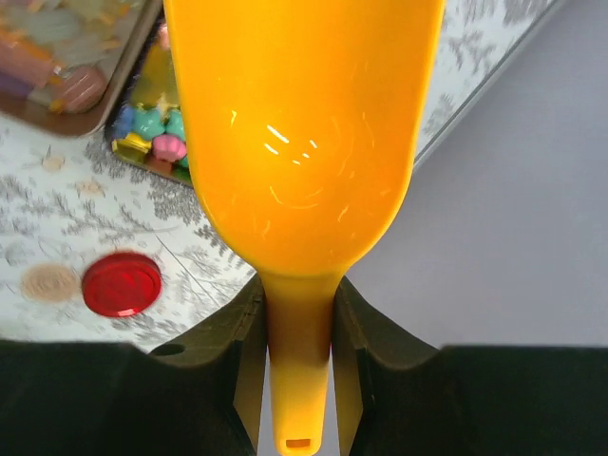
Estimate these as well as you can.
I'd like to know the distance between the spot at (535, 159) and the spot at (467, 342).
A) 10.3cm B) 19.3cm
B) 19.3cm
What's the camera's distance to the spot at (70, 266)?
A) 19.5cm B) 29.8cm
B) 29.8cm
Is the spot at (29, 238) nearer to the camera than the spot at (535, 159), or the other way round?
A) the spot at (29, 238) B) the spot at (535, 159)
A) the spot at (29, 238)
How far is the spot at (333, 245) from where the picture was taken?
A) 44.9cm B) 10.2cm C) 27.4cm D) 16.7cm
B) 10.2cm
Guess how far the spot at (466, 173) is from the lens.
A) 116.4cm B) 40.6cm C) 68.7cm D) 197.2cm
B) 40.6cm
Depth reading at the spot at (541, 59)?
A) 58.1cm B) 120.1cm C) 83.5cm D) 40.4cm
D) 40.4cm
